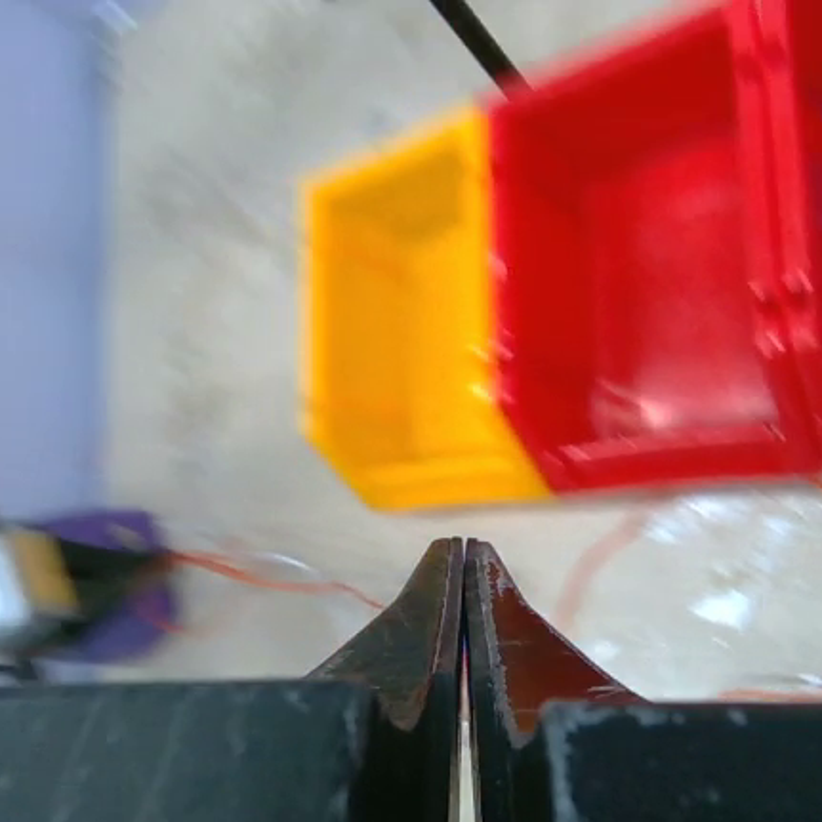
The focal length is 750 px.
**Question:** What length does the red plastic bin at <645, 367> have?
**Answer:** 6.9 inches

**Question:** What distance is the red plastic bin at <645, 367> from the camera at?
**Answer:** 14.1 inches

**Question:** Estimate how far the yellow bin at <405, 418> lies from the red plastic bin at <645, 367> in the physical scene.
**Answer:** 5.8 inches

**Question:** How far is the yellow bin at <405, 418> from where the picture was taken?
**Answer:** 17.4 inches

